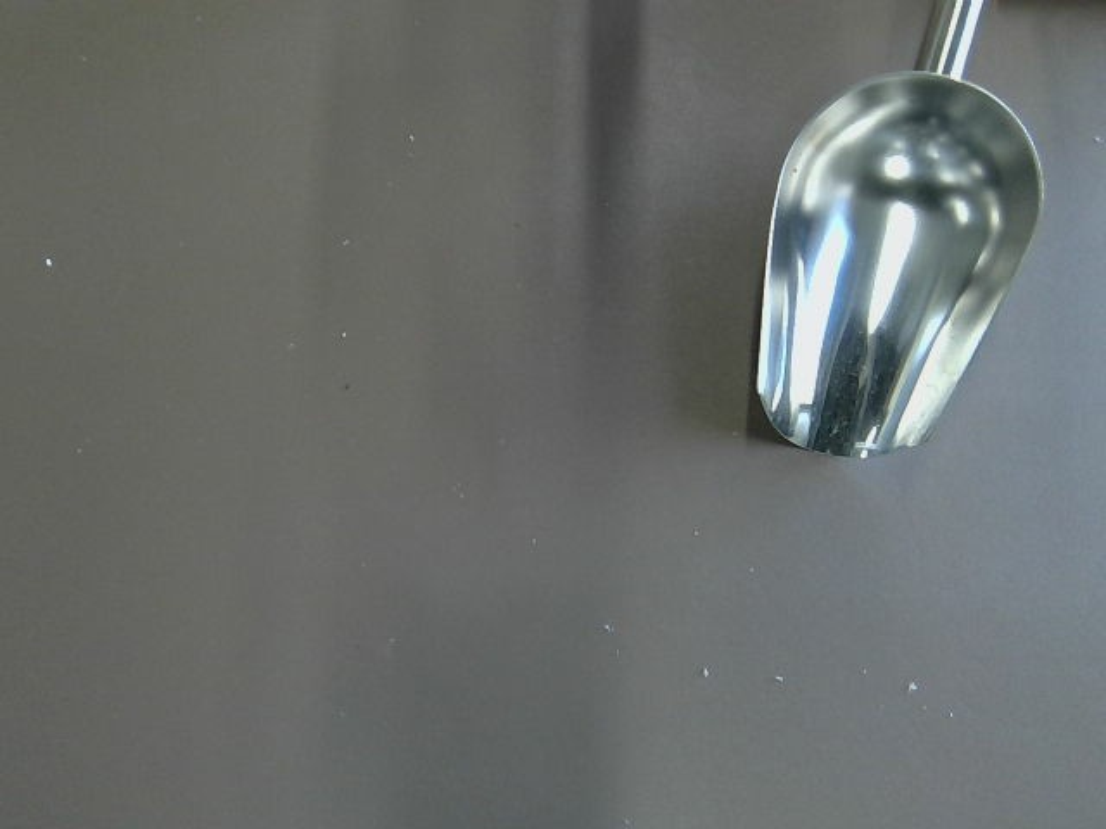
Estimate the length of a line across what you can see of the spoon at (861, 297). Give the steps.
True size ≈ 15.1 cm
Edges: (793, 440), (964, 82)
Apparent size = √((964 - 793)² + (440 - 82)²) = 397 px
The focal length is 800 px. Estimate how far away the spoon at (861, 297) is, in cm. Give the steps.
Depth = focal length × true size / apparent size = 800 × 15.1 / 397 = 30.4 cm
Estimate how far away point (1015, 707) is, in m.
0.313
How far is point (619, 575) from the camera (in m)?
0.331
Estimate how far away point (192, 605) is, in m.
0.342
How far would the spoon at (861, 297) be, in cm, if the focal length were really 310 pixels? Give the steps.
Depth = focal length × true size / apparent size = 310 × 15.1 / 397 = 11.8 cm
